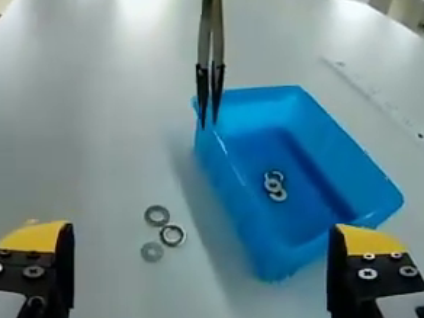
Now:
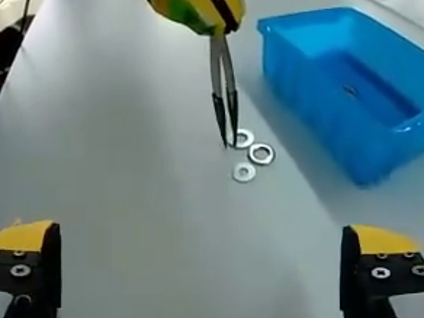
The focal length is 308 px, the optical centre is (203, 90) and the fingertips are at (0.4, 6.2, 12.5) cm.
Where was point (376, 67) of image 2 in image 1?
[312, 151]
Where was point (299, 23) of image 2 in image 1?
[238, 101]
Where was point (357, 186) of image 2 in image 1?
[263, 281]
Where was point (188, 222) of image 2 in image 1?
[95, 291]
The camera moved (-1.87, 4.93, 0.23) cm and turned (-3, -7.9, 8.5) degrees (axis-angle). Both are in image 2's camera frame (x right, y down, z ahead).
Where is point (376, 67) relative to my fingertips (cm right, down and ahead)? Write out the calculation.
Same point in image 1: (312, 151)
Lens distortion: too large to triangulate
Estimated depth ≈ 27.2 cm
Right of the camera ≈ 17.3 cm
Down from the camera ≈ -2.3 cm
From the fingertips = (right, down, depth) − fingertips = (17.3, -2.3, 27.2) − (0.4, 6.2, 12.5) = (16.9, -8.5, 14.7) cm
Is that point where the fingertips would close? no
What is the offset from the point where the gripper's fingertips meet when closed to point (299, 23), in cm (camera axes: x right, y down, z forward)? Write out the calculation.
Same point in image 1: (238, 101)
Lens distortion: small
Without the rotation = (238, 101) rotated by (3, 7.9, -8.5) degrees = (282, 76)
Disparity in y = 76 − 23 = 53 px
Pixels from centre = 76 − 90 = -14 px
Depth = (focal length × move down − pixels from centre × move ahead) ÷ disparity = (308 × 4.93 − (-14) × 0.23) ÷ 53 = (1518.44 − (-3.22)) ÷ 53 = 1521.66 ÷ 53 = 28.7 cm
Right of the camera ≈ 9.4 cm
Down from the camera ≈ -6.6 cm
From the fingertips = (right, down, depth) − fingertips = (9.4, -6.6, 28.7) − (0.4, 6.2, 12.5) = (9.0, -12.8, 16.2) cm
Is that point where the fingertips would close? no
